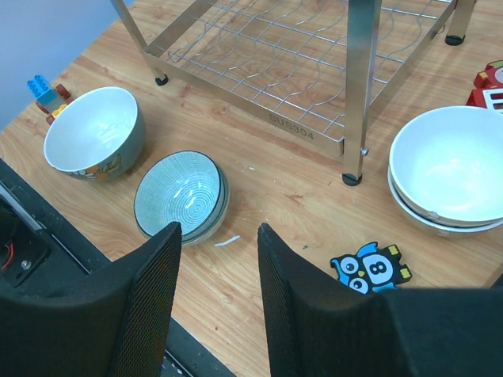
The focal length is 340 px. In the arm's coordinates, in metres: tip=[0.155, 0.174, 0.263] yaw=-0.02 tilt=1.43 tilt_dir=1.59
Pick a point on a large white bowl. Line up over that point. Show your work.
Large white bowl: pixel (466, 157)
Where the gripper would land: (295, 326)
Offset right in the picture: about 0.189 m
Offset up in the picture: about 0.137 m
Picture right, in the arm's axes = (cos(yaw), sin(yaw)) = (cos(-0.02), sin(-0.02)) = (1.000, -0.020)
Picture up, in the arm's axes = (-sin(yaw), cos(yaw)) = (0.020, 1.000)
Move = offset right * picture right + offset up * picture up = 0.189 * (1.000, -0.020) + 0.137 * (0.020, 1.000) = (0.192, 0.133) m
Goal = tip + move = (0.155, 0.174) + (0.192, 0.133) = (0.347, 0.307) m
Length of the move = sqrt(0.192^2 + 0.133^2) = 0.234 m
Already lined up (within 0.02 m)? 0.234 >= 0.02, so no
